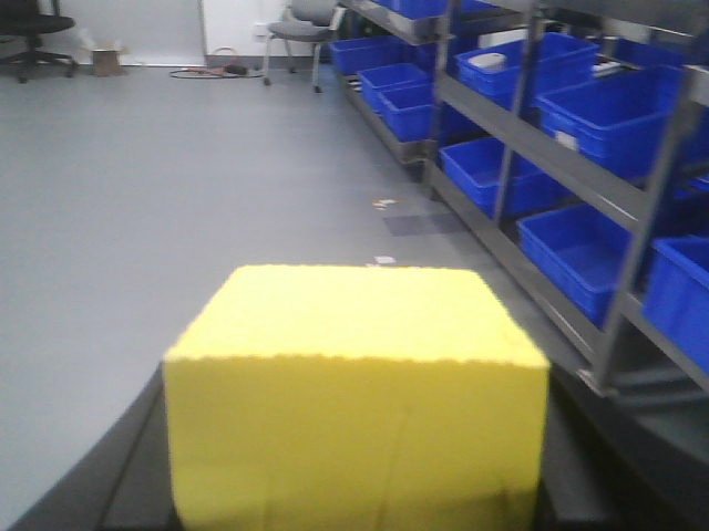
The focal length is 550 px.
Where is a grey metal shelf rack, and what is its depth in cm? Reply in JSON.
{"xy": [550, 151], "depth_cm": 161.2}
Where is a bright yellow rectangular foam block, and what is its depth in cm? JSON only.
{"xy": [355, 387], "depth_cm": 7.4}
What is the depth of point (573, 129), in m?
1.527
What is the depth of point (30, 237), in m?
2.183
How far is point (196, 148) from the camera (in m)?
3.141
